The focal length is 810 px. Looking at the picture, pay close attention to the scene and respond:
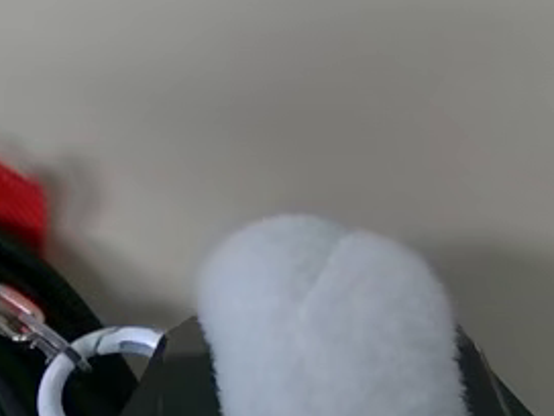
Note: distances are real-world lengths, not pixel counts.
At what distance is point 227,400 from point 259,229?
0.02 meters

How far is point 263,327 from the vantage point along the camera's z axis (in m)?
0.07

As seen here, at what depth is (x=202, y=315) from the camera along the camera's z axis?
0.08m

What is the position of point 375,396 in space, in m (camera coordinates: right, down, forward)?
(0.008, 0.015, 0.065)

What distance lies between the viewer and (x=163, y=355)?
0.08 metres

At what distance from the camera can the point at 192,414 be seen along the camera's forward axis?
0.225ft

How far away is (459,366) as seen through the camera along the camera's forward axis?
0.247 feet

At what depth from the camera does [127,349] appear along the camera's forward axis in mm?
107

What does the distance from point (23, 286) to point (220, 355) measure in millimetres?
74

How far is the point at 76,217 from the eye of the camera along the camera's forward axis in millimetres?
149

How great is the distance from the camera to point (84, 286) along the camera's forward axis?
0.467ft

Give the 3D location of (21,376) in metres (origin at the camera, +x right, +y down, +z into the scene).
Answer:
(-0.038, 0.025, 0.116)

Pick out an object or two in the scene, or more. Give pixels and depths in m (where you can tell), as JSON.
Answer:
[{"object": "white ring", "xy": [76, 394]}, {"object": "white fluffy charm", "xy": [333, 359], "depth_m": 0.066}]
